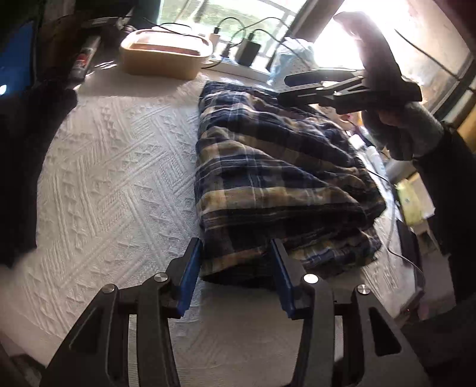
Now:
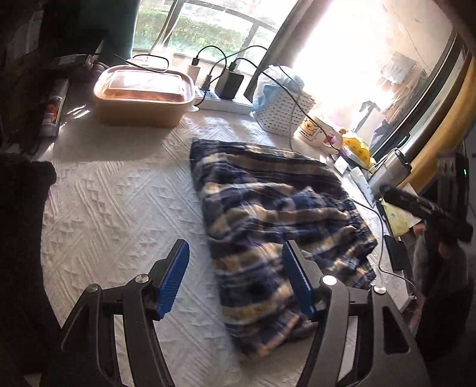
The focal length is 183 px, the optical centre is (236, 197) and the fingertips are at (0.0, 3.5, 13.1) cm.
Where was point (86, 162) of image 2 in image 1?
[105, 96]
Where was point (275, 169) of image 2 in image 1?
[278, 113]
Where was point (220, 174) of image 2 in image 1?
[220, 105]
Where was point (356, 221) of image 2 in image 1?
[365, 179]
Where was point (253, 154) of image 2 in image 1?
[258, 94]
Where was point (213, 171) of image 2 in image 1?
[214, 102]
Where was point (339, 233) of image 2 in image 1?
[344, 184]
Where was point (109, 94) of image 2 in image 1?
[134, 48]
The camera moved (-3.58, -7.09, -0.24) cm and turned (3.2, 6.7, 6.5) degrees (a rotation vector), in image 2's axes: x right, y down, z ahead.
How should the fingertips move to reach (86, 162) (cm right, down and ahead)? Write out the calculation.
Match in image 1: (105, 96)
Lens distortion: too large to triangulate
Depth by eye ≈ 17.7 cm
Right of the camera ≈ -19.7 cm
Down from the camera ≈ -4.5 cm
From the fingertips = (right, down, depth) - fingertips = (-19.7, -4.5, 17.7) - (0.0, 3.5, 13.1) = (-19.7, -8.0, 4.6) cm
Between the fingers? no
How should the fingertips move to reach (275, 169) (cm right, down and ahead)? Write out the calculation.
Match in image 1: (278, 113)
Lens distortion: too large to triangulate
Depth by eye ≈ 23.8 cm
Right of the camera ≈ 5.3 cm
Down from the camera ≈ -3.6 cm
From the fingertips = (right, down, depth) - fingertips = (5.3, -3.6, 23.8) - (0.0, 3.5, 13.1) = (5.3, -7.1, 10.7) cm
Between the fingers? no
